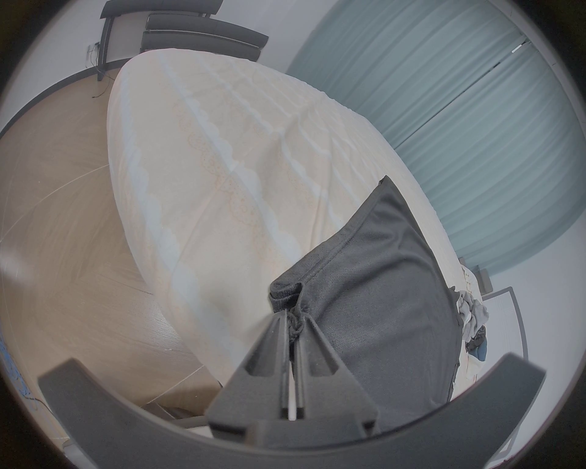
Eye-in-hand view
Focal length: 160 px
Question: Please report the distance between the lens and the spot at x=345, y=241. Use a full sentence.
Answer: From the lens, the spot at x=345, y=241 is about 15.8 centimeters away.

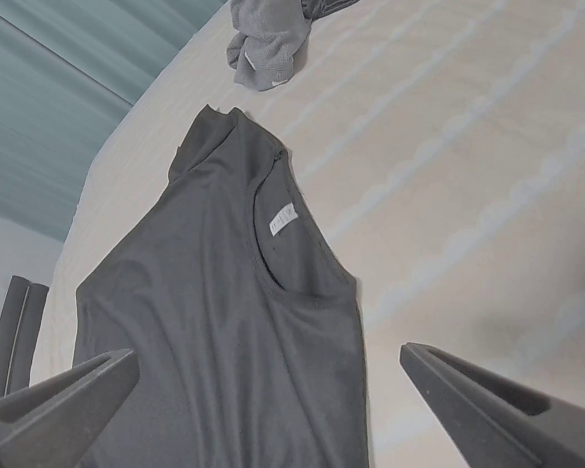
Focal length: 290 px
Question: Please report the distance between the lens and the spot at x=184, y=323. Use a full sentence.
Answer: From the lens, the spot at x=184, y=323 is about 31.5 centimeters away.

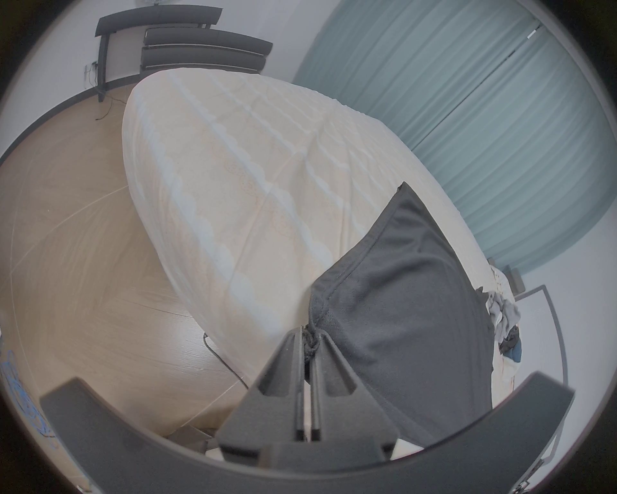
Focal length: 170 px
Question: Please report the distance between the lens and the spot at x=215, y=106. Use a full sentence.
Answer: From the lens, the spot at x=215, y=106 is about 18.0 centimeters away.

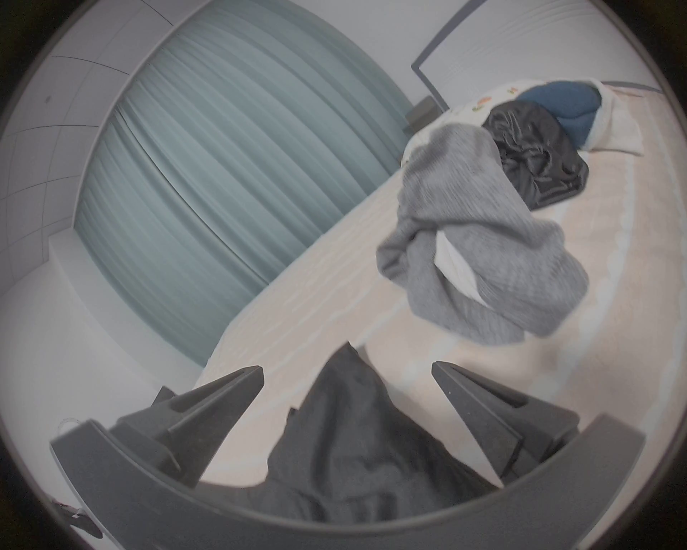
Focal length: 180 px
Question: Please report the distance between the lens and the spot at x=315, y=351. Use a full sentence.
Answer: From the lens, the spot at x=315, y=351 is about 24.8 centimeters away.

